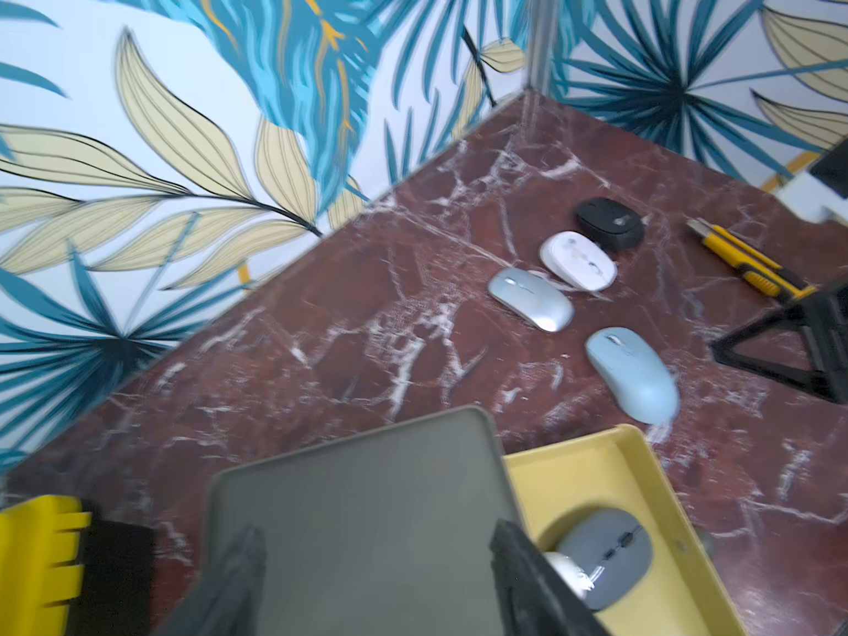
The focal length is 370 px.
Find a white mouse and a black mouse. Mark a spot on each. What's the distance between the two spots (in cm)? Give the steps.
White mouse: at (571, 255), depth ≈ 50.5 cm
Black mouse: at (608, 221), depth ≈ 52.1 cm
Offset across the image ≈ 7.7 cm
Depth offset = 52.1 - 50.5 = 1.6 cm
Distance = √(offset across the image² + depth offset²) = √(7.7² + 1.6²) = 7.9 cm
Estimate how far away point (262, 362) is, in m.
0.56
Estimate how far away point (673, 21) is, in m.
0.54
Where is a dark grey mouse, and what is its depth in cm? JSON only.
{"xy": [608, 544], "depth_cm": 34.4}
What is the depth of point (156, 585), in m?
0.44
